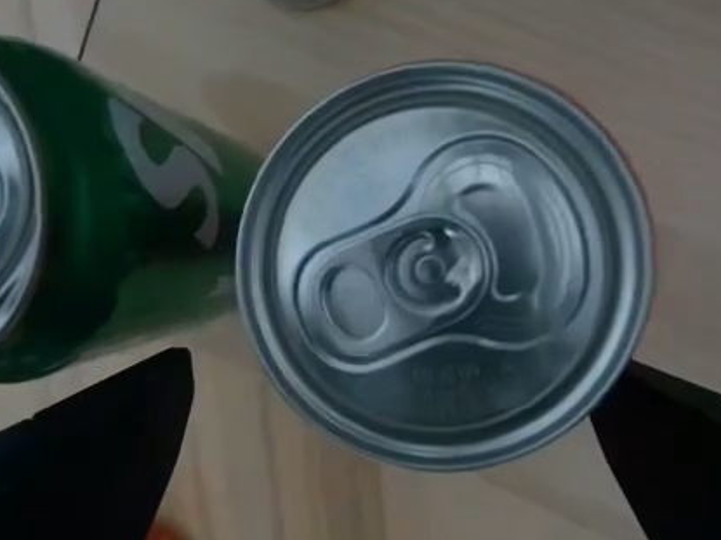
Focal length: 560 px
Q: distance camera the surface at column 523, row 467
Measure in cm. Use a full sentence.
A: Measured from the camera, the surface at column 523, row 467 is 19.4 cm away.
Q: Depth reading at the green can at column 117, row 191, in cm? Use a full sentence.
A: The camera sees the green can at column 117, row 191 at a depth of 9.8 cm.
